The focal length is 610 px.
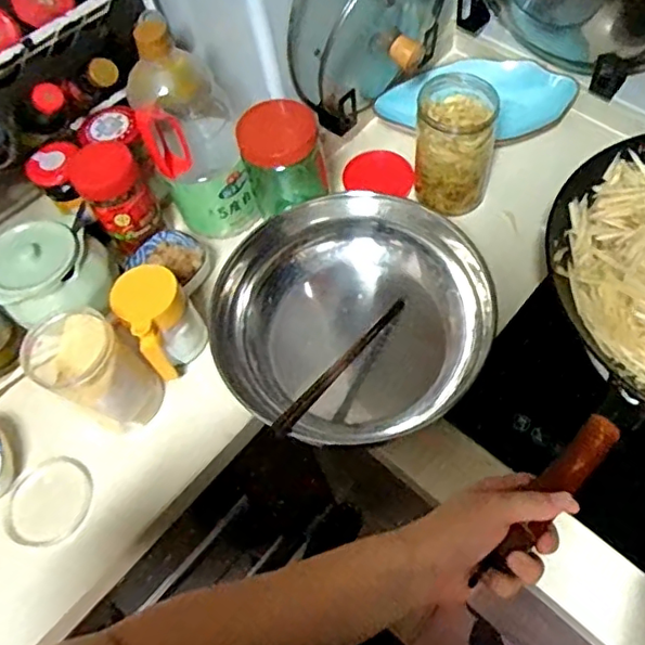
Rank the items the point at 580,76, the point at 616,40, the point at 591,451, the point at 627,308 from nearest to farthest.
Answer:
the point at 591,451
the point at 627,308
the point at 616,40
the point at 580,76

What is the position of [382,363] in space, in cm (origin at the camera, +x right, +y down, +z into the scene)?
(7.4, 4.8, 75.2)

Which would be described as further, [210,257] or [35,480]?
[210,257]

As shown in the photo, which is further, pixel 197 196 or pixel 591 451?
pixel 197 196

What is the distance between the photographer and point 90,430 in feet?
2.37

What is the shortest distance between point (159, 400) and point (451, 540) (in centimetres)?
40.8

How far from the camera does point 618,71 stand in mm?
751

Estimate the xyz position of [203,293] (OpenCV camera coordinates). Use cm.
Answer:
(-15.1, -4.0, 80.2)

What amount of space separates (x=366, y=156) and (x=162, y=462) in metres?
0.47

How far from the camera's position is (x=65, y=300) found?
2.395 feet

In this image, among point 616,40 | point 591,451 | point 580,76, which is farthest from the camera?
point 580,76

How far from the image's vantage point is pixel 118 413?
26.22 inches

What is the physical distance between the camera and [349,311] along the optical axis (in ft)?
2.51

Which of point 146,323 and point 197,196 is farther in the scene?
point 197,196

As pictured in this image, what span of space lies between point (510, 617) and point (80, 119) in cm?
120.4

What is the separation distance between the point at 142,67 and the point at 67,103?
6.47 inches

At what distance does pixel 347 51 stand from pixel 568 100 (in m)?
0.33

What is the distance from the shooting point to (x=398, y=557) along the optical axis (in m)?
0.43

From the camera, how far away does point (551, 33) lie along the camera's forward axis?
80.4 cm

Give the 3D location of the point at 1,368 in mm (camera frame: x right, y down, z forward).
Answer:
(-381, 50, 782)

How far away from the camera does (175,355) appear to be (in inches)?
28.76

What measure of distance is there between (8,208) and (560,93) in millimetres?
793

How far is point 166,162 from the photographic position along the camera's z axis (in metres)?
0.73
